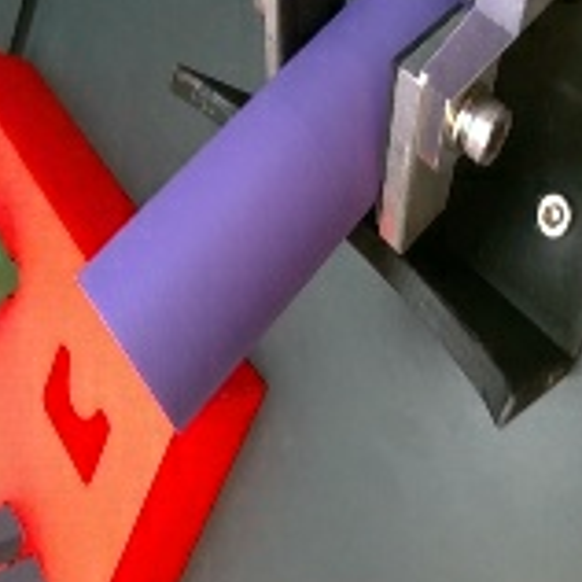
**Find the depth of point x=355, y=160.
a. 6.4 cm
b. 13.7 cm**
b

**Find the depth of point x=285, y=233.
a. 12.6 cm
b. 6.2 cm
c. 51.8 cm
d. 25.6 cm**
a

**Find the depth of point x=543, y=303.
a. 6.0 cm
b. 8.6 cm
c. 17.6 cm
d. 12.3 cm**
c

**Find the depth of point x=521, y=16.
a. 22.9 cm
b. 15.4 cm
c. 10.4 cm**
c

